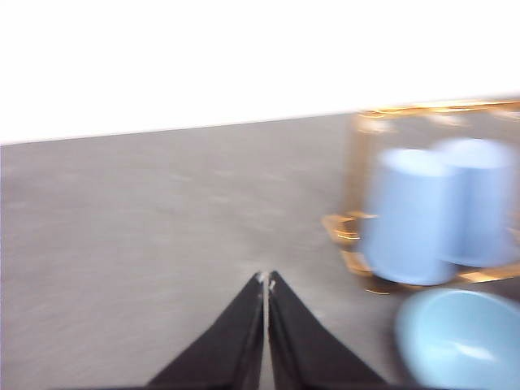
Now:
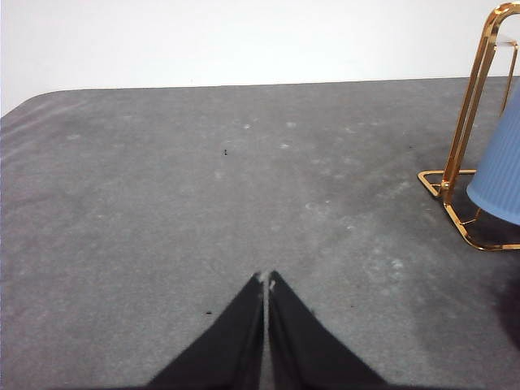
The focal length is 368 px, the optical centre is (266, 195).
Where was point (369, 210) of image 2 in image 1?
[291, 262]
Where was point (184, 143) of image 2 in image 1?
[127, 204]
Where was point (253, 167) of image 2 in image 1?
[192, 226]
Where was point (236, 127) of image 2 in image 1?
[175, 181]
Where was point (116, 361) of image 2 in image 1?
out of view
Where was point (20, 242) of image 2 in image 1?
out of view
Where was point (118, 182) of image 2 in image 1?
[69, 256]
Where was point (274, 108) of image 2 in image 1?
[208, 155]
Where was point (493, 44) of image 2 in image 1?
[368, 140]
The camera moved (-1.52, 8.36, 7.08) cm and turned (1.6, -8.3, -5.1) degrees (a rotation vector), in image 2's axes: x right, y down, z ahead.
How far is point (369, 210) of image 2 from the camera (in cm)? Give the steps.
In image 1: (291, 262)
Lens distortion: small
Corrected for the turn = (291, 262) rotated by (-1.6, 8.3, 5.1) degrees = (339, 279)
Shift in y = 279 - 210 = 69 px
Pixels from centre = 279 - 195 = 84 px
Depth = (focal length × move down - pixels from centre × move ahead) / shift = (368 × 8.36 - 84 × 7.08) / 69 = (3076.48 - 594.72) / 69 = 2481.76 / 69 = 36.0 cm
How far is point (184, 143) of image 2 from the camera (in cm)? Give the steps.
In image 1: (127, 204)
Lens distortion: small
Corrected for the turn = (127, 204) rotated by (-1.6, 8.3, 5.1) degrees = (184, 204)
Shift in y = 204 - 143 = 61 px
Pixels from centre = 204 - 195 = 9 px
Depth = (focal length × move down - pixels from centre × move ahead) / shift = (368 × 8.36 - 9 × 7.08) / 61 = (3076.48 - 63.72) / 61 = 3012.76 / 61 = 49.4 cm
